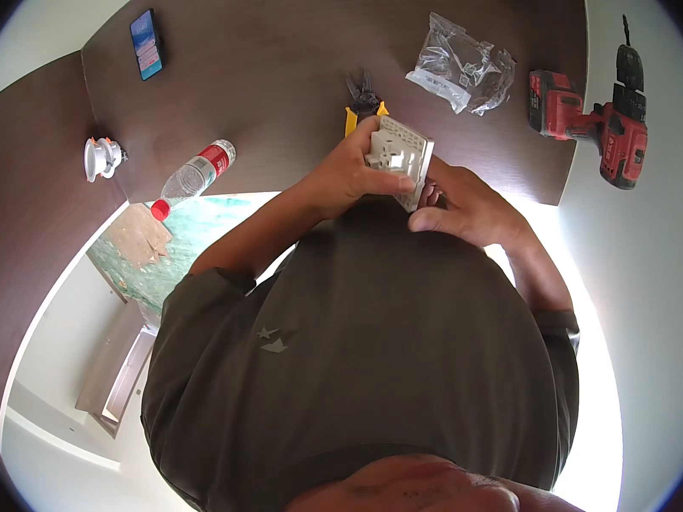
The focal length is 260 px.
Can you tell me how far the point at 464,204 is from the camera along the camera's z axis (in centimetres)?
23.1

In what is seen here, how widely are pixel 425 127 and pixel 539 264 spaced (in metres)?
0.288

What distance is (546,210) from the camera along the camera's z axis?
429 mm

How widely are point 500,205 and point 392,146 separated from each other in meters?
0.132

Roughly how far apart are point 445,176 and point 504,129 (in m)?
0.264

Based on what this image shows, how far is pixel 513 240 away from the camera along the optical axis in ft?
0.767

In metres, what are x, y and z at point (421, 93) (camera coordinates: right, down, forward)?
(0.130, -0.261, 0.348)

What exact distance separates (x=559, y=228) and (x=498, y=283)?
343 mm

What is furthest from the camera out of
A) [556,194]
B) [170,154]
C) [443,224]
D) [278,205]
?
[170,154]

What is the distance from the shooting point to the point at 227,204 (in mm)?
1620

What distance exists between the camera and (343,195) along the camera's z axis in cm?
26.3

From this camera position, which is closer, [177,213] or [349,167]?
[349,167]

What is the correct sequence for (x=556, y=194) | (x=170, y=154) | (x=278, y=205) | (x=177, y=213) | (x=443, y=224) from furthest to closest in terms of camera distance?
(x=177, y=213) > (x=170, y=154) > (x=556, y=194) > (x=278, y=205) > (x=443, y=224)

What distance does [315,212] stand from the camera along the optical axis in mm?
288

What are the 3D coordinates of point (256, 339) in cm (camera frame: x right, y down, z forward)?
(-7.1, 7.0, 20.4)

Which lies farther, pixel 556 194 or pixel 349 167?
pixel 556 194

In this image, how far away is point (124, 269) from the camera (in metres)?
2.797

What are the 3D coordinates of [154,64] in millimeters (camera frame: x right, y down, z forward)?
(-377, -381, 314)

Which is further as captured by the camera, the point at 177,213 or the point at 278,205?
the point at 177,213

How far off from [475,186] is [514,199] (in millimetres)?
303

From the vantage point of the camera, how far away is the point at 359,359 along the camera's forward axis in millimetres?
185

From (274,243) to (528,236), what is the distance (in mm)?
305

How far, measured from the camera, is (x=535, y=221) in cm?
43.1
